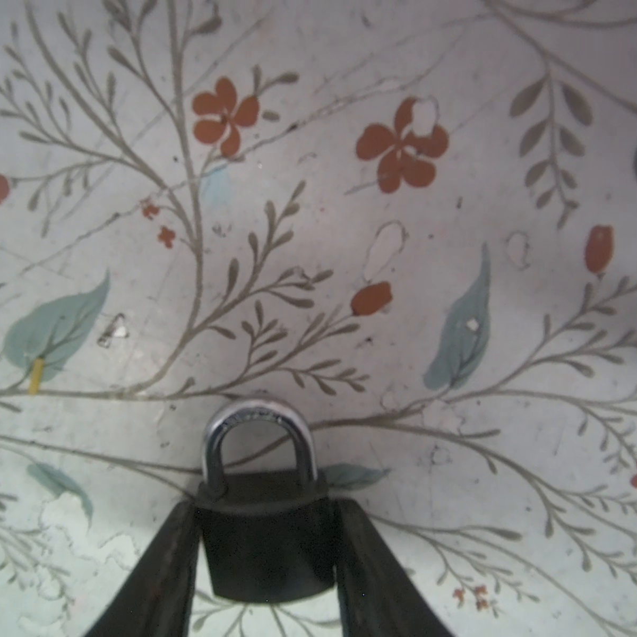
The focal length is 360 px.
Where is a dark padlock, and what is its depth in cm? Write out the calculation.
Position in the image: (266, 516)
Opposite edges: (197, 515), (326, 486)
Size in pixels = sqrt((326 - 197)**2 + (515 - 486)**2) = 132 px
Actual size ~ 3.2 cm
Depth = focal length * actual size / size in pixels = 360 * 3.2 / 132 = 8.7 cm
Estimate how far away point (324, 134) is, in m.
0.070
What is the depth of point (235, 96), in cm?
6.9
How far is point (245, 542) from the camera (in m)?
0.083
